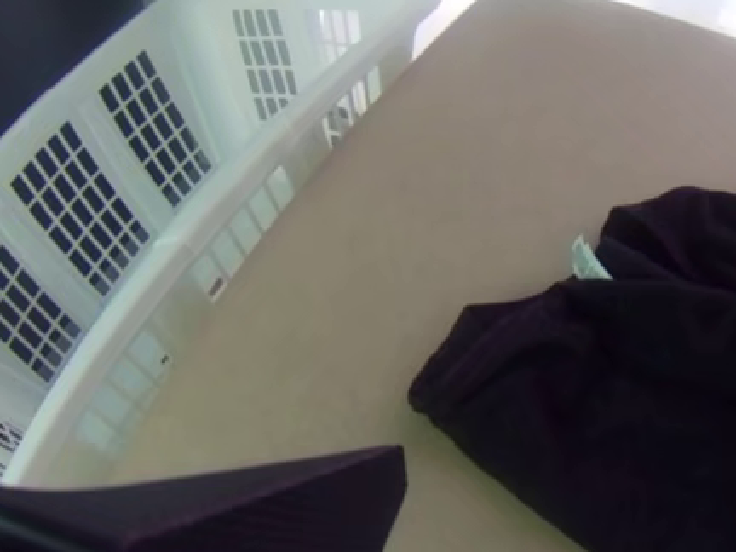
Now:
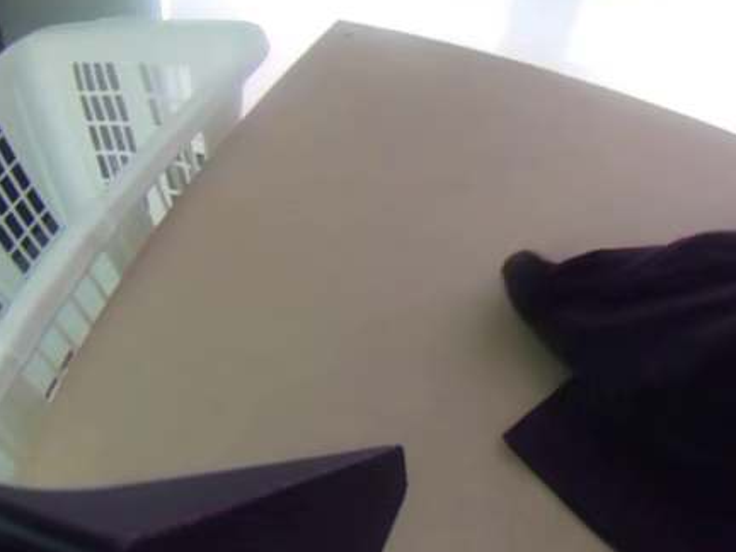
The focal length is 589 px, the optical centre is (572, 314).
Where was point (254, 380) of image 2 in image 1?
[432, 284]
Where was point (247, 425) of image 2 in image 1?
[423, 322]
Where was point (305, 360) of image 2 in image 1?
[483, 268]
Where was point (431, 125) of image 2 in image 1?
[599, 72]
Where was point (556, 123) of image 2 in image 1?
[716, 78]
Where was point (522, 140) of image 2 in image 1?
[685, 91]
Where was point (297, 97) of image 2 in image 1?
[468, 42]
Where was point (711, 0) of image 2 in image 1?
out of view
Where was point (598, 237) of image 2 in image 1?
out of view
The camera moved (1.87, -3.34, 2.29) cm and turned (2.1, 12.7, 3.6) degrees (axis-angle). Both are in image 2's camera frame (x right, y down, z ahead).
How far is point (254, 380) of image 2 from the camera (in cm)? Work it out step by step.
Match in image 1: (432, 284)
Lens distortion: too large to triangulate
Depth ≈ 27.6 cm
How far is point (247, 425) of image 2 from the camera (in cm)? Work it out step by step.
Match in image 1: (423, 322)
Lens distortion: too large to triangulate
Depth ≈ 26.0 cm
